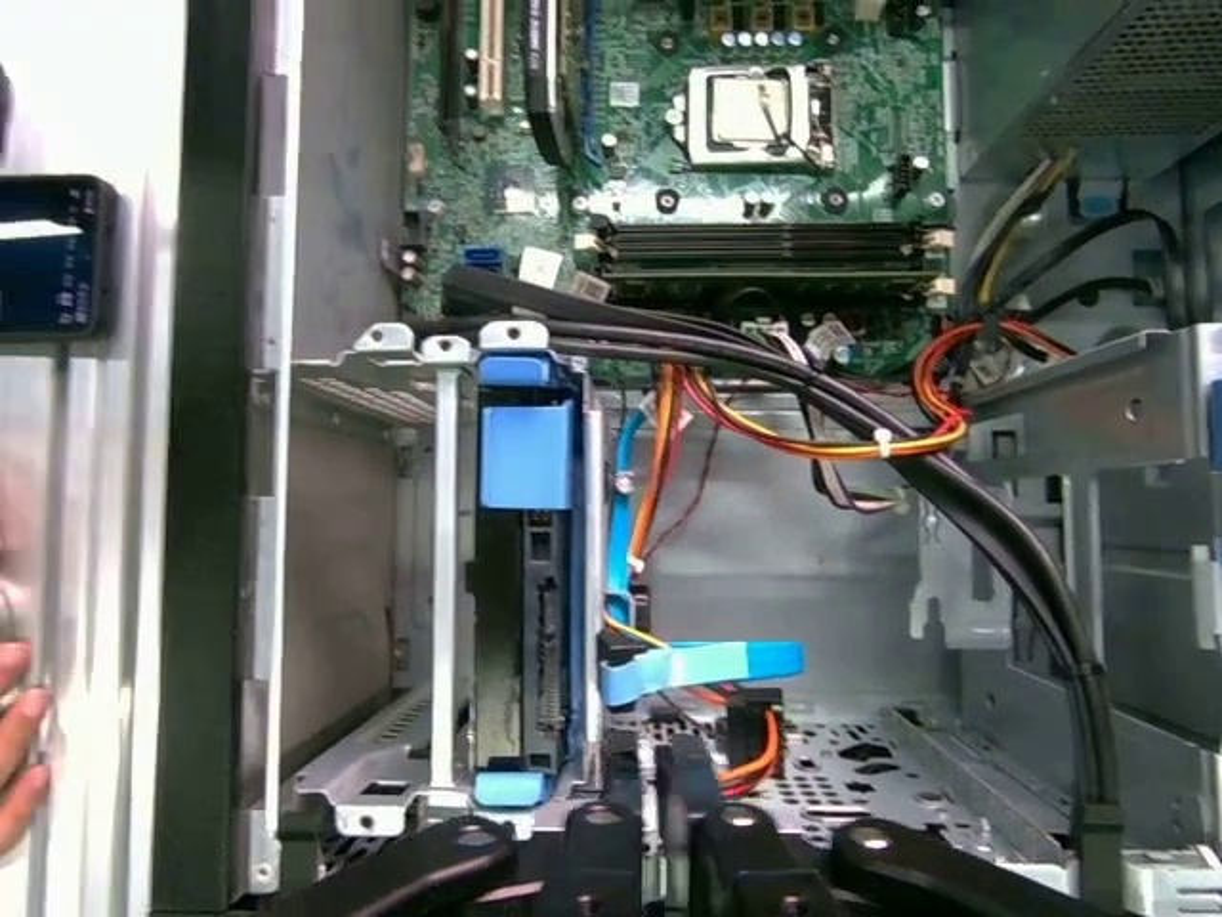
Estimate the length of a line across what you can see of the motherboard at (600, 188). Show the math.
Physical size ≈ 24.4 cm
Edges: (405, 188), (948, 188)
Size in the image = 948 − 405 = 543 px
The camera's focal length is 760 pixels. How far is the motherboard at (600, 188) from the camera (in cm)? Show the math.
Distance from the camera = focal length × physical size / size in the image = 760 × 24.4 / 543 = 34.2 cm
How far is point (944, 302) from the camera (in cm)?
32.9
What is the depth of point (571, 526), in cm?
20.2
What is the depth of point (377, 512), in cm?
32.3
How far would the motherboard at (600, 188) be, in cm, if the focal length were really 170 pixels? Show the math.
Distance from the camera = focal length × physical size / size in the image = 170 × 24.4 / 543 = 7.6 cm
